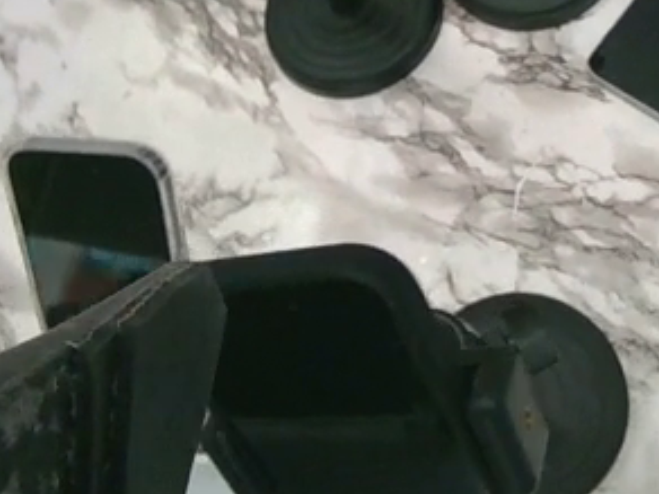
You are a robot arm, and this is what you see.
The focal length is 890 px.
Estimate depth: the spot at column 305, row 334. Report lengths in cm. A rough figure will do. 23 cm, roughly.
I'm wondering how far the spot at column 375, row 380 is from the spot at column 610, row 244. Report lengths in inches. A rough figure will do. The distance is about 11 in.
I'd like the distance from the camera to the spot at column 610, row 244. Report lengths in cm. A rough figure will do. The camera is 46 cm from the spot at column 610, row 244.
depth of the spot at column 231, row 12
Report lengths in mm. Roughly 582 mm.
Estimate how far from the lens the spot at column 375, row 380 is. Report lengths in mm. 227 mm from the camera.
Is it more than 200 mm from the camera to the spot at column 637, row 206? yes
